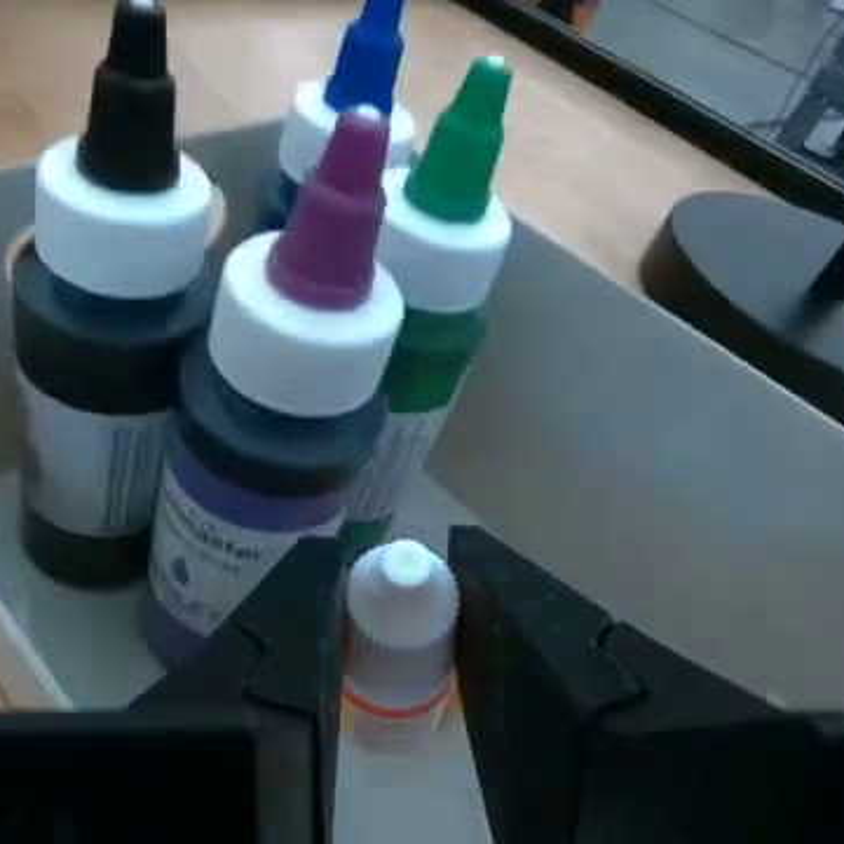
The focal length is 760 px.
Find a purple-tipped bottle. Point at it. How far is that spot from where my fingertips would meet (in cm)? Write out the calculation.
Where the fingertips would meet: pixel (394, 555), depth ≈ 10.9 cm
Purple-tipped bottle: pixel (277, 423), depth ≈ 11.8 cm
Ahead = object depth - fingertip depth = 11.8 - 10.9 = 0.9 cm
Right of the fingertips ≈ -1.7 cm
Down from the fingertips ≈ -1.9 cm
Distance = √(ahead² + right² + down²) = √(0.9² + (-1.7)² + (-1.9)²) = 2.7 cm
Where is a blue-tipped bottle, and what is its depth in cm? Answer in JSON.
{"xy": [359, 83], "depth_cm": 15.1}
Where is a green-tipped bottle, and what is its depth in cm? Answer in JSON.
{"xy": [444, 237], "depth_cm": 13.2}
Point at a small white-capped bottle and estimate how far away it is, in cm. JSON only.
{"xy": [402, 584], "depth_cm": 9.1}
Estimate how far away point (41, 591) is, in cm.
17.5
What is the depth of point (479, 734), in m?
0.087
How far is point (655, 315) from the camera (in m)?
0.161
